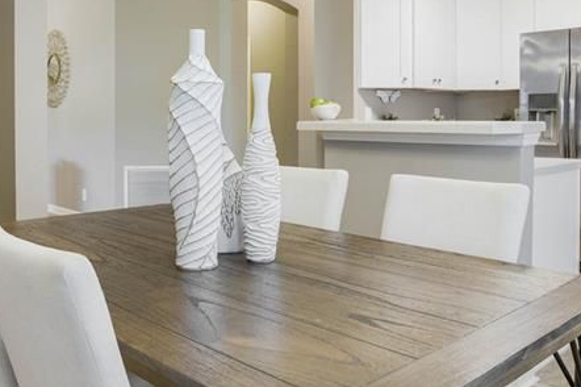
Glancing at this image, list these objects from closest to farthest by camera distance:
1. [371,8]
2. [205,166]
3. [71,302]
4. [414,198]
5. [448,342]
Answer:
[71,302], [448,342], [205,166], [414,198], [371,8]

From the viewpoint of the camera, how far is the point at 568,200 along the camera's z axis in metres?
3.16

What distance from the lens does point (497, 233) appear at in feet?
5.85

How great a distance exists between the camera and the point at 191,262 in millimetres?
1527

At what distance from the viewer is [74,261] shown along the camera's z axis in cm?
88

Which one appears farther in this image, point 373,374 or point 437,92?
point 437,92

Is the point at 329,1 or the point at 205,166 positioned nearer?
the point at 205,166

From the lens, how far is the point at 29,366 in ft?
3.45

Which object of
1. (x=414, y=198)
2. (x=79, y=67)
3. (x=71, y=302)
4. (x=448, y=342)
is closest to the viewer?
(x=71, y=302)

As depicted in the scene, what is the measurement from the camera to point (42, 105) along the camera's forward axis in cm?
328

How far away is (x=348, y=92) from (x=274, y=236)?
9.86 ft

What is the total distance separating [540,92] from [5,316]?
14.0 ft

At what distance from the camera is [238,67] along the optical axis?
5.63 meters

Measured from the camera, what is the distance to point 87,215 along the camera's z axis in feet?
7.49

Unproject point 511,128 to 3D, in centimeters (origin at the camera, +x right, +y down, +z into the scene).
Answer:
(97, -29, 266)

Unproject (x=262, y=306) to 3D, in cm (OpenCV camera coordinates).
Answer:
(-6, 22, 127)

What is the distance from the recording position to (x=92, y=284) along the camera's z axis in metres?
0.90

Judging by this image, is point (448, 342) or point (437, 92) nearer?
point (448, 342)

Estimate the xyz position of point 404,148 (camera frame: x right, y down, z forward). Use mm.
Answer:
(591, -246, 3162)

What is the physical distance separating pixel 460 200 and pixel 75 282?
1307 millimetres

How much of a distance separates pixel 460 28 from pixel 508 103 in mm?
785

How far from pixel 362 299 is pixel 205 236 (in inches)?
16.9

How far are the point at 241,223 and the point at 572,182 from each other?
7.23 ft
